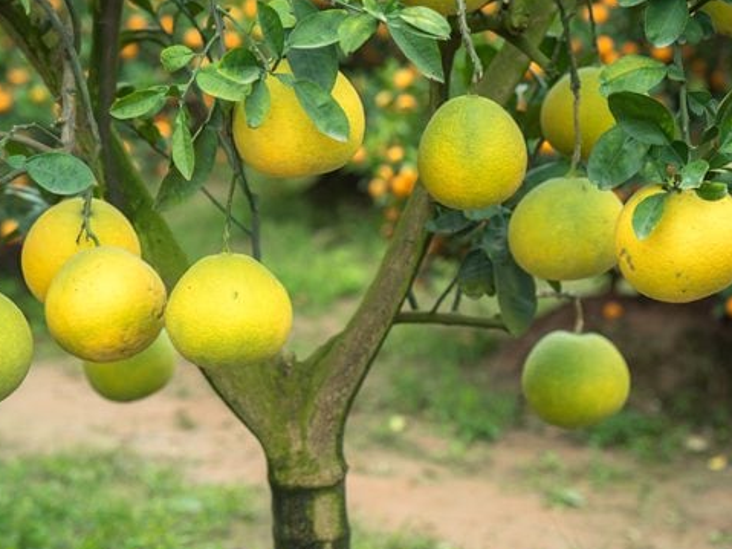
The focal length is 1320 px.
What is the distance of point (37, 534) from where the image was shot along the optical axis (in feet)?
11.1

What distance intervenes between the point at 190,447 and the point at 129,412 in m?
0.47

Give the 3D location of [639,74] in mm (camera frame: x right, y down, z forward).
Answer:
(262, -192, 1267)

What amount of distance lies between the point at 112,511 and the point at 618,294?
82.9 inches

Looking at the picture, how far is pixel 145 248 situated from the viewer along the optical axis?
1.68m

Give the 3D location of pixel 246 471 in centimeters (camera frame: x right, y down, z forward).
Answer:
(-38, 64, 425)

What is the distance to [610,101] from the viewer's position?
1.23m

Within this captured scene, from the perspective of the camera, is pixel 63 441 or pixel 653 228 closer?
pixel 653 228

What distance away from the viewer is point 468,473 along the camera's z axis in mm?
4223

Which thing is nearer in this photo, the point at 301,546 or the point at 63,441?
the point at 301,546

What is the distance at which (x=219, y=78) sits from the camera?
1.18 meters

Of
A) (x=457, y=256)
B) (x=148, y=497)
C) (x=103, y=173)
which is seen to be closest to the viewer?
(x=103, y=173)

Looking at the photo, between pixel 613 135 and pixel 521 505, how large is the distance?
277cm

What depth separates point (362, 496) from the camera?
13.0 feet

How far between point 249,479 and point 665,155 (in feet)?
10.1

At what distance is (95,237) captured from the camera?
1.34 m

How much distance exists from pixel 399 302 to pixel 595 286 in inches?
132

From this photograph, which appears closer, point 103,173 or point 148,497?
point 103,173

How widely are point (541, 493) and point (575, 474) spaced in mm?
199

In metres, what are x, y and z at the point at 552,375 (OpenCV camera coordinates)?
(0.26, 0.14, 1.83)

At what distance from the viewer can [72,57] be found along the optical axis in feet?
4.86

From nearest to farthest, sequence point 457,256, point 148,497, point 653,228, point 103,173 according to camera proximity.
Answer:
point 653,228
point 103,173
point 148,497
point 457,256

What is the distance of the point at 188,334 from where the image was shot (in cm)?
127
